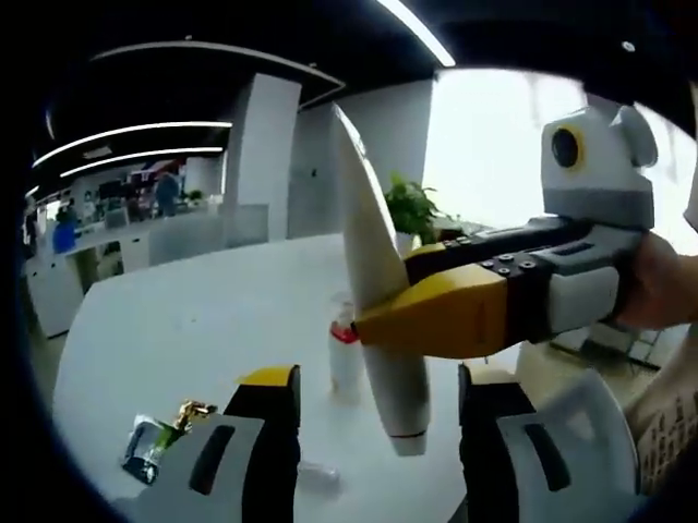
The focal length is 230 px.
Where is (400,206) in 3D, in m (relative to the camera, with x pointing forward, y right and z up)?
(0.947, 0.123, 0.260)

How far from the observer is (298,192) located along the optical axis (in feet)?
10.798

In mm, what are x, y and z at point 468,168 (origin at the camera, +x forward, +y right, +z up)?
(1976, 948, 979)

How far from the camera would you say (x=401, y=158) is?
233.0 cm

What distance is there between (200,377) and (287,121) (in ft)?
9.453

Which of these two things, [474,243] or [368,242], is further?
[474,243]

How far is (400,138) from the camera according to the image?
2274mm

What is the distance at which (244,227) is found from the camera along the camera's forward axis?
1675 millimetres

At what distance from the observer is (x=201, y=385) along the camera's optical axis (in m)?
0.264

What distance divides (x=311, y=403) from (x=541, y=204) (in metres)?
2.274

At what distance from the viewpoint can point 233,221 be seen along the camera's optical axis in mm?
1572

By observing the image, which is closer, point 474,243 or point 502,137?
point 474,243

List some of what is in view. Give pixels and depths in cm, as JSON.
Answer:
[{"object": "pot", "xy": [405, 241], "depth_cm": 96.7}, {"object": "big round white table", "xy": [185, 316], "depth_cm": 42.2}]

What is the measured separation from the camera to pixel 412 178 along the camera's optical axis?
2324 mm

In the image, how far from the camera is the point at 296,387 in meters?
0.093

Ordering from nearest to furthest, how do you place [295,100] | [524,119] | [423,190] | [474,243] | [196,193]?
[474,243]
[423,190]
[524,119]
[295,100]
[196,193]

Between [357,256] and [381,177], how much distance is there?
265.6 centimetres

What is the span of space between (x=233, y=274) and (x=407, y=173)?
213.0 centimetres
